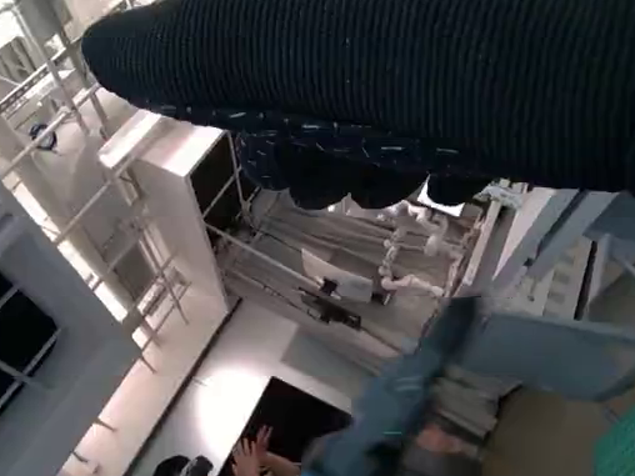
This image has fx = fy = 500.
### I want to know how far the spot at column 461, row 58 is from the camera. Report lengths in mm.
67 mm

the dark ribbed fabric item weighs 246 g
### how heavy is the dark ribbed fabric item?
246 g

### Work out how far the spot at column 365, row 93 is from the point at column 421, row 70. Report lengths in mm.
9 mm

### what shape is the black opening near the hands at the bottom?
roughly rectangular

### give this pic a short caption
dark ribbed fabric above a cluttered workspace

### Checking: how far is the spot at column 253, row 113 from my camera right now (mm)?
83 mm

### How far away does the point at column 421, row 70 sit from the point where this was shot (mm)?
69 mm

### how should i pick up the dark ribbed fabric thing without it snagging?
grip it gently, don't drag it

